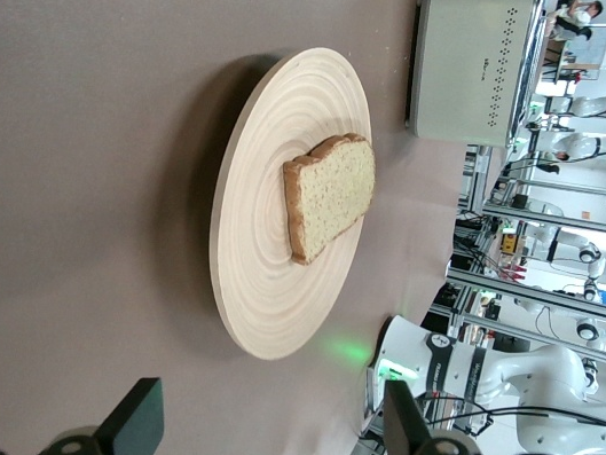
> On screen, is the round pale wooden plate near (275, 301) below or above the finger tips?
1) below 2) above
2
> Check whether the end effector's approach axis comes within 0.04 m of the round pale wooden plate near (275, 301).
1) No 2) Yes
2
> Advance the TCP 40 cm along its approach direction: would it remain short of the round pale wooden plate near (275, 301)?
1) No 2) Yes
1
